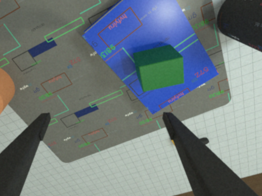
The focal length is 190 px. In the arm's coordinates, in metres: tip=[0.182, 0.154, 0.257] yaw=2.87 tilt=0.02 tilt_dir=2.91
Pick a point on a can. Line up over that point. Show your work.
Can: pixel (245, 18)
Where the gripper would land: (103, 43)
Offset right in the picture ≈ 0.180 m
Offset up in the picture ≈ 0.044 m
Picture right, in the arm's axes = (cos(yaw), sin(yaw)) = (cos(2.87), sin(2.87)) = (-0.963, 0.268)
Picture up, in the arm's axes = (-sin(yaw), cos(yaw)) = (-0.268, -0.963)
Move = offset right × picture right + offset up × picture up = 0.180 × (-0.963, 0.268) + 0.044 × (-0.268, -0.963) = (-0.185, 0.006) m
Goal = tip + move = (0.182, 0.154) + (-0.185, 0.006) = (-0.003, 0.160) m
Length of the move = √((-0.185)² + 0.006²) = 0.185 m
Already lined up (within 0.02 m)? 0.185 ≥ 0.02, so no
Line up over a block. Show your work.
Block: pixel (159, 68)
Where the gripper would land: (103, 43)
Offset right in the picture ≈ 0.073 m
Offset up in the picture ≈ -0.017 m
Picture right, in the arm's axes = (cos(yaw), sin(yaw)) = (cos(2.87), sin(2.87)) = (-0.963, 0.268)
Picture up, in the arm's axes = (-sin(yaw), cos(yaw)) = (-0.268, -0.963)
Move = offset right × picture right + offset up × picture up = 0.073 × (-0.963, 0.268) + (-0.017) × (-0.268, -0.963) = (-0.066, 0.036) m
Goal = tip + move = (0.182, 0.154) + (-0.066, 0.036) = (0.116, 0.190) m
Length of the move = √((-0.066)² + 0.036²) = 0.075 m
Already lined up (within 0.02 m)? 0.075 ≥ 0.02, so no
